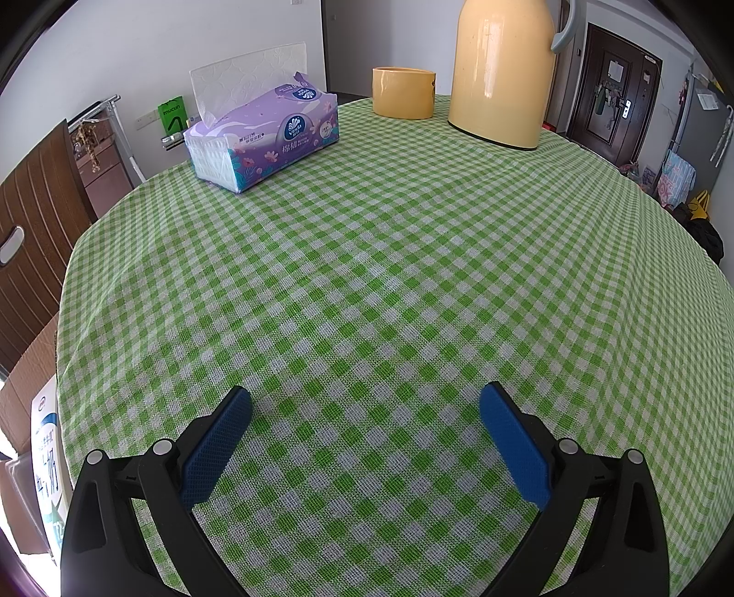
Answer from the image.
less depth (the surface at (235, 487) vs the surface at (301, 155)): the surface at (235, 487)
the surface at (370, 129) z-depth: 27.8 cm
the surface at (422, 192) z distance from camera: 19.2 cm
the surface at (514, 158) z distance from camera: 24.9 cm
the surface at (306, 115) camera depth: 19.1 cm
